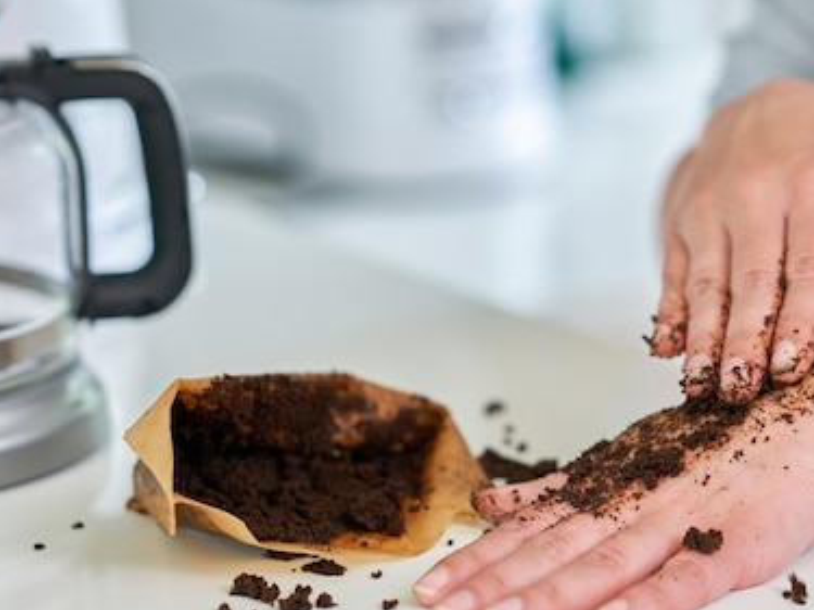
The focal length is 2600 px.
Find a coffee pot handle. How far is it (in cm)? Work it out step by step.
Pixel: (157, 172)
Endpoints: (85, 57), (168, 305)
Size in the image = sqrt((168 - 85)^2 + (305 - 57)^2) = 262 px
Physical size: about 9.4 cm
Depth = focal length * physical size / size in the image = 2600 * 9.4 / 262 = 93.3 cm
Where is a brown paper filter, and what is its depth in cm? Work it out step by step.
Pixel: (304, 465)
Endpoints: (131, 448), (482, 478)
Size in the image = sqrt((482 - 131)^2 + (478 - 448)^2) = 352 px
Physical size: about 11.6 cm
Depth = focal length * physical size / size in the image = 2600 * 11.6 / 352 = 85.7 cm
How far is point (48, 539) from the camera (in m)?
0.85
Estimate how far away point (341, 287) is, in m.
1.13
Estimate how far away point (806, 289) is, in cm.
86.0
